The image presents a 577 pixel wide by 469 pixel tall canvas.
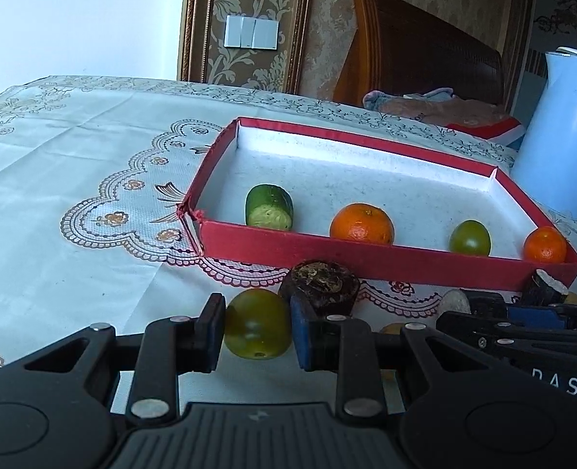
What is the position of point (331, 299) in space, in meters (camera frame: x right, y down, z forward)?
(0.023, 0.033, 0.185)

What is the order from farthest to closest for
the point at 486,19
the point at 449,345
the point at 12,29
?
1. the point at 486,19
2. the point at 12,29
3. the point at 449,345

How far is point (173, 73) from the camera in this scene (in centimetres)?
83.5

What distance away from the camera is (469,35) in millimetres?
1785

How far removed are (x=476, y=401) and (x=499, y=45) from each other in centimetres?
300.9

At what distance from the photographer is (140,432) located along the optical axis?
52 millimetres

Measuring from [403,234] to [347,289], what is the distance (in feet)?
0.38

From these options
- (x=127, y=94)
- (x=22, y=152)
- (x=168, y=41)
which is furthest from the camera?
(x=168, y=41)

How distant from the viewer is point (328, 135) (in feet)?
1.22

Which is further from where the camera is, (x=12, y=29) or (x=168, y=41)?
(x=168, y=41)

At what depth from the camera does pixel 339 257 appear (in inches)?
8.66

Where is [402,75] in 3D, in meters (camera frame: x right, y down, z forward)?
(0.464, -0.621, 1.298)

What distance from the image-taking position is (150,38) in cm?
76.4

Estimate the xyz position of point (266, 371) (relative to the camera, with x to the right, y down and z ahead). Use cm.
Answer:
(-0.9, 6.5, 16.3)

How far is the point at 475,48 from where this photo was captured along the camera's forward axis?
5.911 feet

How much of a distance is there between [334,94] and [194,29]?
64.5 centimetres

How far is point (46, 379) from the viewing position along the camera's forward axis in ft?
0.19

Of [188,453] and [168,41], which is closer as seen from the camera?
[188,453]

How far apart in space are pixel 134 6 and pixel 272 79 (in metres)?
0.48

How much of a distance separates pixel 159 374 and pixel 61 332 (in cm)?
11.8

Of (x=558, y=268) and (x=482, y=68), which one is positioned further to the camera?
(x=482, y=68)

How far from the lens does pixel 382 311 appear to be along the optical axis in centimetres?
21.2

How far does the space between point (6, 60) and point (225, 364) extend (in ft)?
2.88
